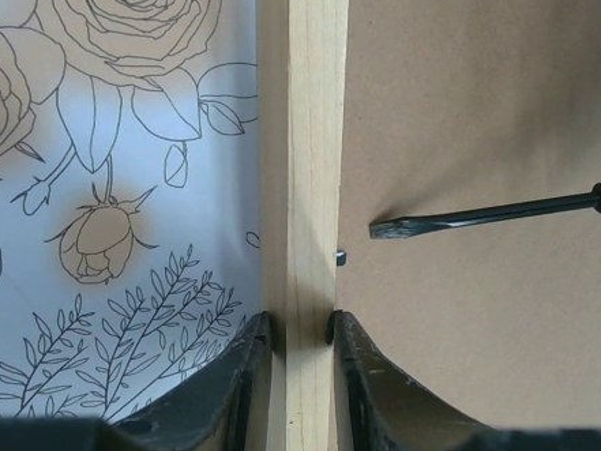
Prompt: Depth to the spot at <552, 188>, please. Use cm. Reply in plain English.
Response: About 19.4 cm from the camera.

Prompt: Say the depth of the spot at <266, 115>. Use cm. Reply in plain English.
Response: I'd say 12.8 cm.

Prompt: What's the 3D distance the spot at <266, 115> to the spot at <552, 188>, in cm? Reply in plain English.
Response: Estimated: 12.0 cm.

